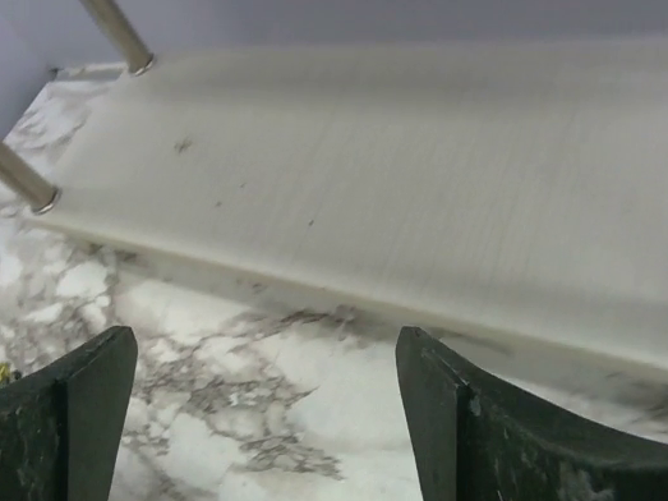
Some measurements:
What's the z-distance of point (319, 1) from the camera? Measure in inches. It's about 19.7 inches away.
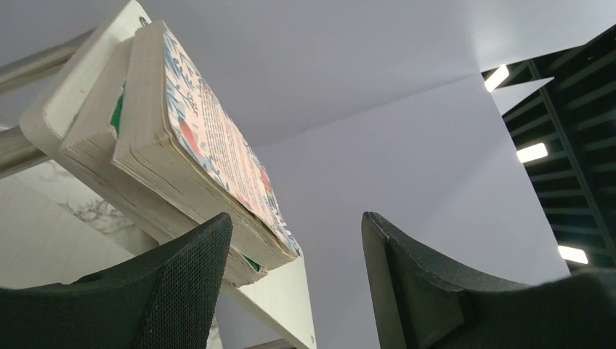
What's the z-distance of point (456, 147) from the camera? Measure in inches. It's about 35.0 inches away.
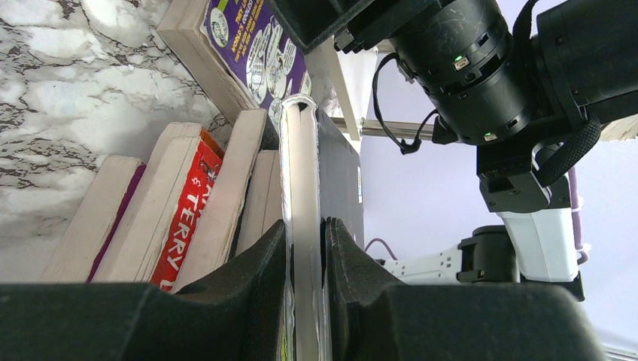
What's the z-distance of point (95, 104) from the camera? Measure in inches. It's about 6.5 inches away.
